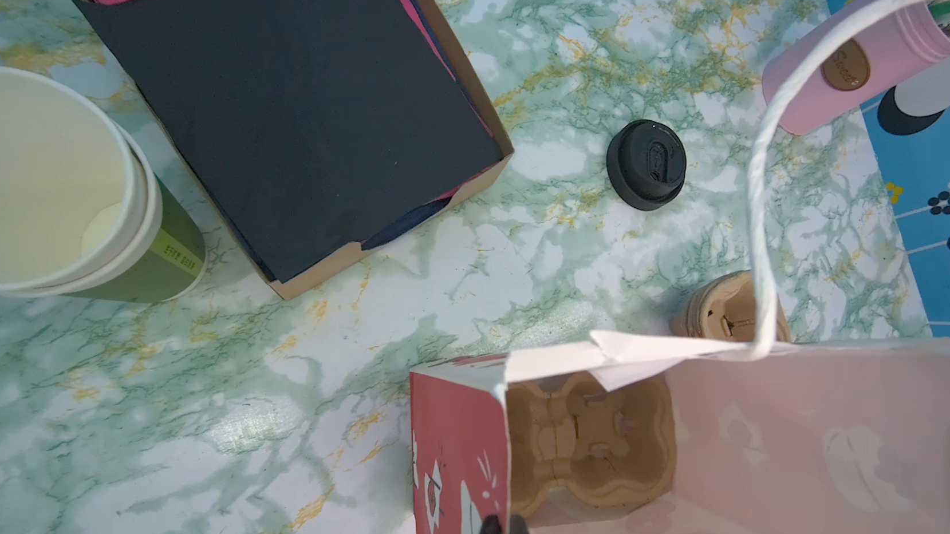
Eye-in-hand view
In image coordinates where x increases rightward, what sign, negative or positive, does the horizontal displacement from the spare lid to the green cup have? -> Negative
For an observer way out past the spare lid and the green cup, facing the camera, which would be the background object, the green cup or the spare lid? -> The green cup
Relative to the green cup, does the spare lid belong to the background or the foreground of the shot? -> The background
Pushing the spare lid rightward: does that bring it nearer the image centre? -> No
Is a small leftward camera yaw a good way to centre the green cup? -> Yes
